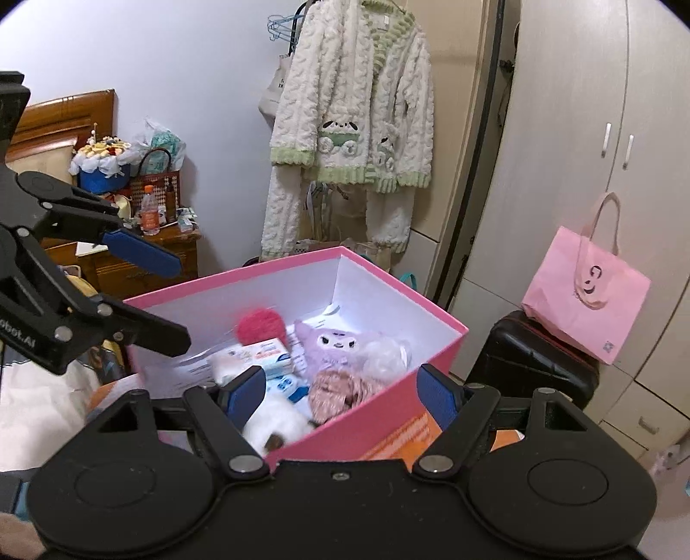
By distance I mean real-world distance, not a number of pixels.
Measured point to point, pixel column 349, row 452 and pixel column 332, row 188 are 1.310 metres apart.
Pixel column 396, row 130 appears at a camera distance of 0.929 metres.
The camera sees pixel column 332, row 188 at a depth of 1.395 metres.
